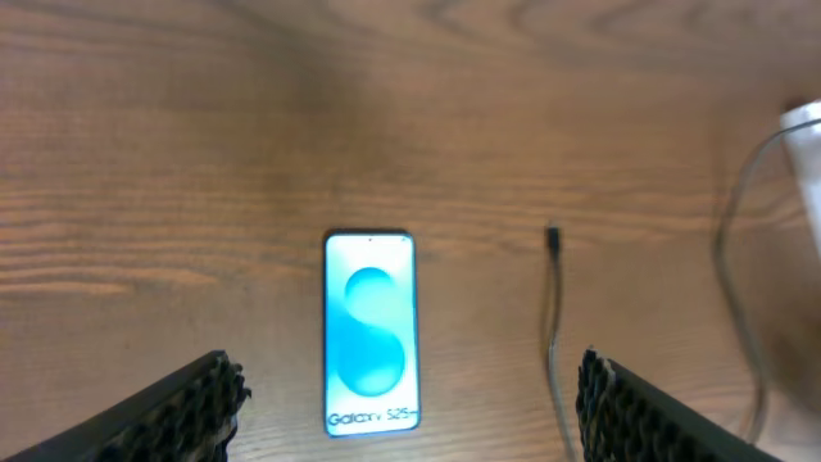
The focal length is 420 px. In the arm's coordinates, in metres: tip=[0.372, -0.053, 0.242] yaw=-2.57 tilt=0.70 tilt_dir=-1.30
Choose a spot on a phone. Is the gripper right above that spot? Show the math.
Phone: pixel (372, 333)
Spot straight below the gripper: (335, 336)
Offset right in the picture: about 0.030 m
Offset up in the picture: about 0.004 m
Picture right, in the arm's axes = (cos(yaw), sin(yaw)) = (cos(-2.57), sin(-2.57)) = (-0.841, -0.541)
Picture up, in the arm's axes = (-sin(yaw), cos(yaw)) = (0.541, -0.841)
Move = offset right * picture right + offset up * picture up = 0.030 * (-0.841, -0.541) + 0.004 * (0.541, -0.841) = (-0.023, -0.020) m
Goal = tip + move = (0.372, -0.053) + (-0.023, -0.020) = (0.349, -0.073) m
Length of the move = sqrt((-0.023)^2 + (-0.020)^2) = 0.030 m
Lined up (within 0.02 m)? 0.030 >= 0.02, so no
